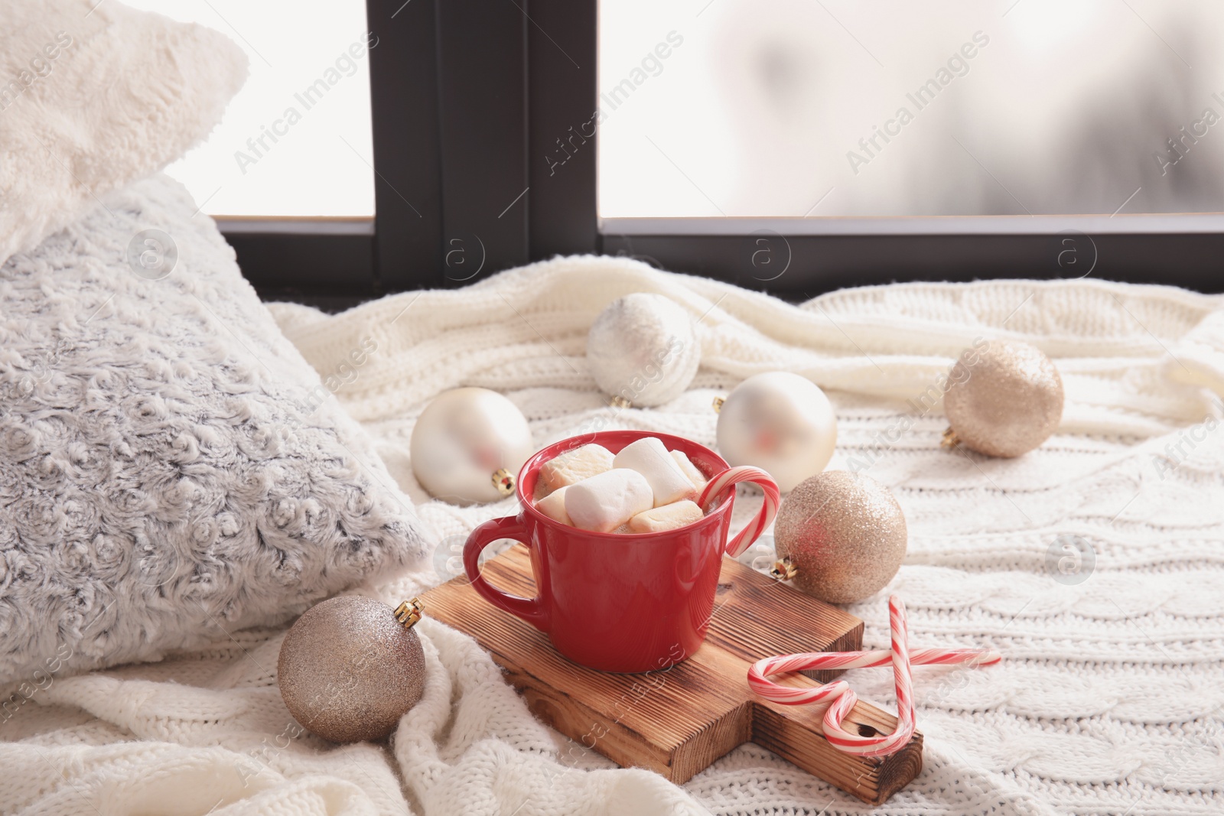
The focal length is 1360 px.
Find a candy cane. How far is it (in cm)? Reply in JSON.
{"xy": [848, 695], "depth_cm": 53.4}
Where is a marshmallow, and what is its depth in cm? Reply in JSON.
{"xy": [607, 499], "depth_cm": 52.5}
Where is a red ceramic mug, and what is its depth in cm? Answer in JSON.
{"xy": [622, 568], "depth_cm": 53.0}
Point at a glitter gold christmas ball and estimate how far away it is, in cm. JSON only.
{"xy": [350, 669], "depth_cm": 53.1}
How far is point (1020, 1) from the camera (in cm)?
82.6
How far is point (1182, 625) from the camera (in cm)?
60.6
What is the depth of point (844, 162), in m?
0.87
